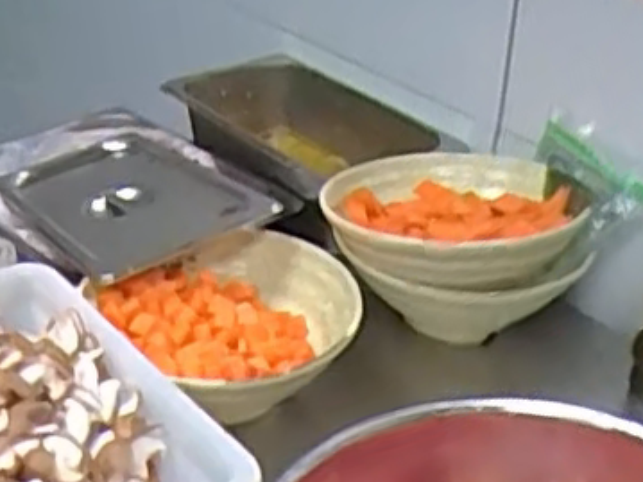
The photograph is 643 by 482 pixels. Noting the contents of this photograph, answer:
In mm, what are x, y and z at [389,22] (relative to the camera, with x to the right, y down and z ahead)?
(88, -288, 1469)

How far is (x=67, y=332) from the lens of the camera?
2.583ft

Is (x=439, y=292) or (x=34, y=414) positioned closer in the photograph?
(x=34, y=414)

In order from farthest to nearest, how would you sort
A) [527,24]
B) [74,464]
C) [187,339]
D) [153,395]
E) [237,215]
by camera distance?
[527,24], [237,215], [187,339], [153,395], [74,464]

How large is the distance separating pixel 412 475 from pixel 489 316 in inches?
9.67

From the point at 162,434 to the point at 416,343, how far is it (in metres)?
0.352

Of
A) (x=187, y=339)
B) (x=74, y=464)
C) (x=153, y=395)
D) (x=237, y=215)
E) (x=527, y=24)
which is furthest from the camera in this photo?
(x=527, y=24)

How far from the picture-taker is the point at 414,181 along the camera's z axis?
3.477ft

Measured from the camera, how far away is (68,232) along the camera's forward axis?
1.067 meters

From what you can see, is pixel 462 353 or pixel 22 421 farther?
pixel 462 353

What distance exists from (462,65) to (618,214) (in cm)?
51.6

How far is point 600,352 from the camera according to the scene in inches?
39.71

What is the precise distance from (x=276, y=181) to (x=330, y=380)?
0.233m

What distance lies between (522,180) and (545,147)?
39 mm

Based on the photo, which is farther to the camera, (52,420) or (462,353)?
(462,353)

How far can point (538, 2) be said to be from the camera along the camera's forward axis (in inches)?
40.70

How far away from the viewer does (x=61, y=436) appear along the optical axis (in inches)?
26.77

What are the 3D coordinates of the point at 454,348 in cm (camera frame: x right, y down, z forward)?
(11.9, 9.7, 99.6)

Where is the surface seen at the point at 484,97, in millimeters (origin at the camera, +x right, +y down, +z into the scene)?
(206, -182, 1427)

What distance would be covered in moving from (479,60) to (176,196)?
0.486 meters

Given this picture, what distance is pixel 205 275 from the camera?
0.961 metres

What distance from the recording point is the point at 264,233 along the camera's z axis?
0.969 m

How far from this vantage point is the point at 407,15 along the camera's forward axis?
140.9cm
